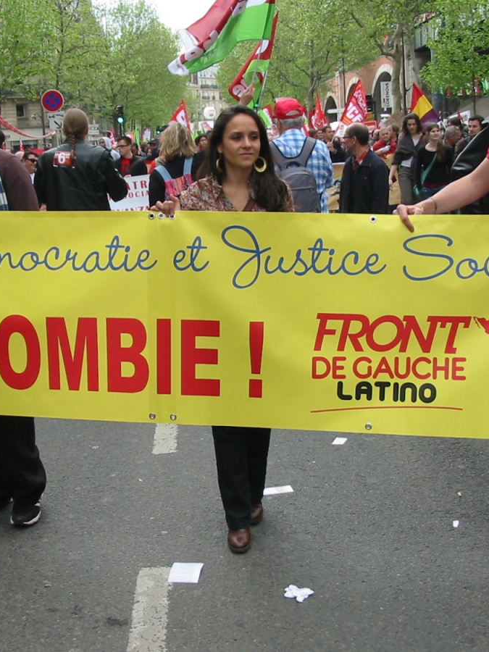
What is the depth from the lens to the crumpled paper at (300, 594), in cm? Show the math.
Opposite edges: (284, 588), (312, 594)
Physical size across the line of sight ≈ 11.5 cm
Size in the image = sqrt((312 - 284)^2 + (594 - 588)^2) = 29 px
Focal length ≈ 840 px
Distance = focal length * physical size / size in the image = 840 * 11.5 / 29 = 333.1 cm
